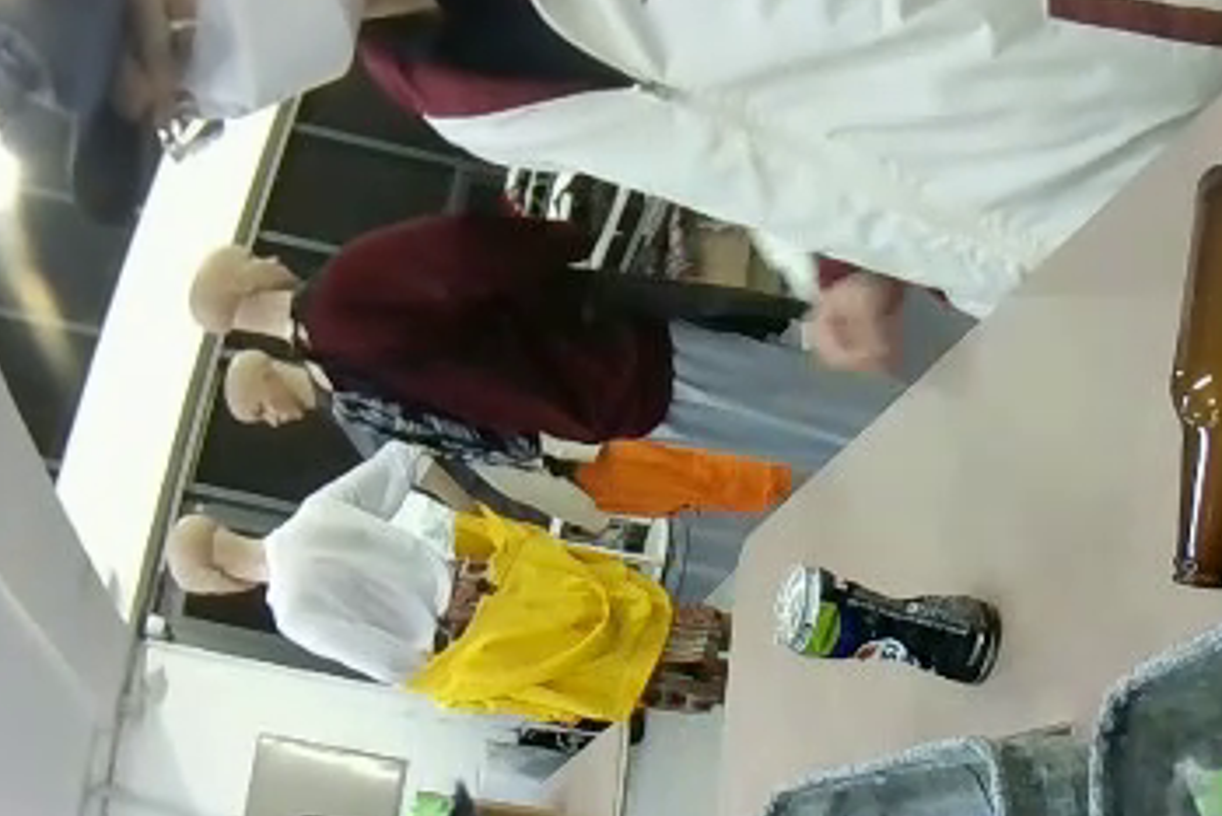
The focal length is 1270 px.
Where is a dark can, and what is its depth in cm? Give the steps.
Pixel: (828, 614)
Endpoints: (780, 606), (997, 643)
Size in the image = sqrt((997 - 780)^2 + (643 - 606)^2) = 220 px
Real size: about 13.7 cm
Depth = focal length * real size / size in the image = 1270 * 13.7 / 220 = 79.1 cm
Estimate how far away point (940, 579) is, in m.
0.880
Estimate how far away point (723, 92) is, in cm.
74.9
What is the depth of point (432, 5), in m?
0.725
